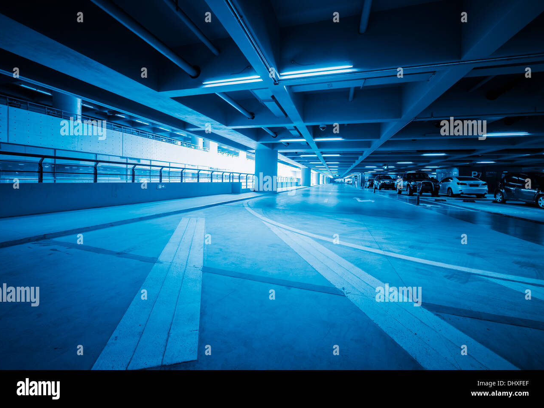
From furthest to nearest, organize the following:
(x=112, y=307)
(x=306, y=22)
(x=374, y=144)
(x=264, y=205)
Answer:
(x=374, y=144) > (x=264, y=205) > (x=306, y=22) > (x=112, y=307)

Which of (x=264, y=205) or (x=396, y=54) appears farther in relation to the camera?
(x=264, y=205)

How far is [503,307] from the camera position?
7.16 ft

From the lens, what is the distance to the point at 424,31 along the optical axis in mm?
4875

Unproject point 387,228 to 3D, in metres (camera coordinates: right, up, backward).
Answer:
(3.22, -0.67, -5.92)

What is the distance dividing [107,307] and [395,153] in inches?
906

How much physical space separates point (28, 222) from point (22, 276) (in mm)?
4134

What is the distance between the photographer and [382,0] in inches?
183

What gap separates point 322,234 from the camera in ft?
16.9

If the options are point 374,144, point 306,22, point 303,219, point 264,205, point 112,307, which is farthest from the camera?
point 374,144

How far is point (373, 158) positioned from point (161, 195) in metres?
21.1

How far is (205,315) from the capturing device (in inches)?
78.7

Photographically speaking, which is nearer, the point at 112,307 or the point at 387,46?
the point at 112,307

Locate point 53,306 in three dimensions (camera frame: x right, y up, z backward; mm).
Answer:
(-2123, -996, -2076)

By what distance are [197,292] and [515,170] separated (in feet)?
152

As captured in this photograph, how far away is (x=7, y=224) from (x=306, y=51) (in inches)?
333

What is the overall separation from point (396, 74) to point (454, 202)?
11810mm

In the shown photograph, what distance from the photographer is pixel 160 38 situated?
240 inches

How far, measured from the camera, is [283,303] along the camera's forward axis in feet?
7.21

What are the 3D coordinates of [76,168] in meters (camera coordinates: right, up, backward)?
(-14.69, 2.64, -16.03)

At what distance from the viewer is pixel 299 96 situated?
9122 mm

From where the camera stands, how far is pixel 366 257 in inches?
140

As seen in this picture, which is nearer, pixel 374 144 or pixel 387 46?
pixel 387 46
